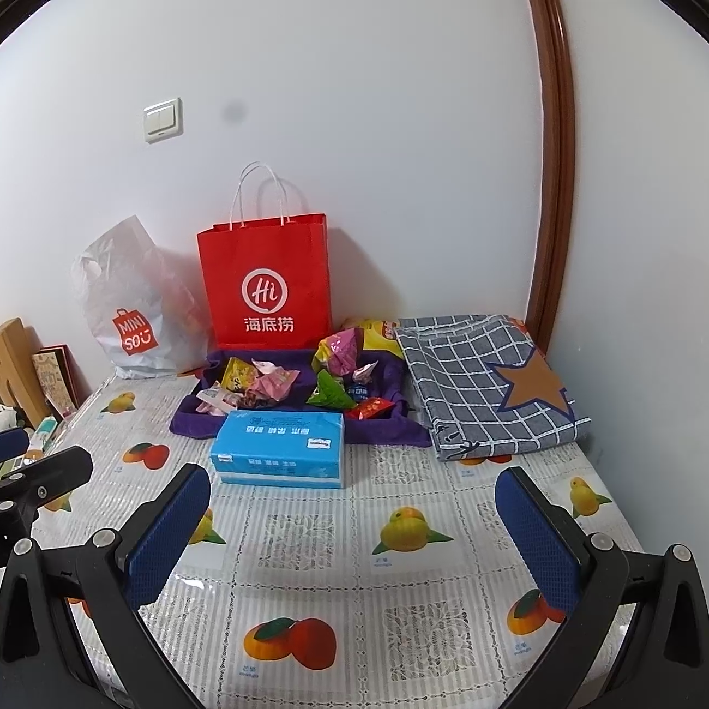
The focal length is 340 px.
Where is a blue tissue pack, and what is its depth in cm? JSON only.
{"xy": [281, 455], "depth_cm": 36.1}
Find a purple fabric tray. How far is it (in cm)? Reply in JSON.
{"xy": [188, 422], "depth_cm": 44.9}
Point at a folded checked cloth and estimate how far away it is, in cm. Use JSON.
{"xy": [483, 382], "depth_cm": 54.0}
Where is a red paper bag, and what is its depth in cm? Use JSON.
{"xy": [268, 284], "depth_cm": 55.9}
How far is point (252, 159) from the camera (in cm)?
53.0
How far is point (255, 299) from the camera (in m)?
0.575
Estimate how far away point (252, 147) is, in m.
0.517
